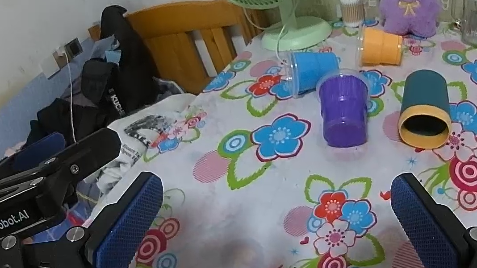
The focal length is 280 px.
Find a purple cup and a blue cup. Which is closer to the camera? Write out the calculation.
Purple cup: pixel (344, 96), depth ~ 33.4 cm
Blue cup: pixel (304, 68), depth ~ 42.9 cm
Comparison: 33.4 < 42.9
Closer to the camera: purple cup
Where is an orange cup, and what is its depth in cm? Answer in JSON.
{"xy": [378, 47], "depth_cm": 44.9}
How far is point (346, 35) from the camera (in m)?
0.621
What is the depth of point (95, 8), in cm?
108.0
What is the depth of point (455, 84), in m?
0.383
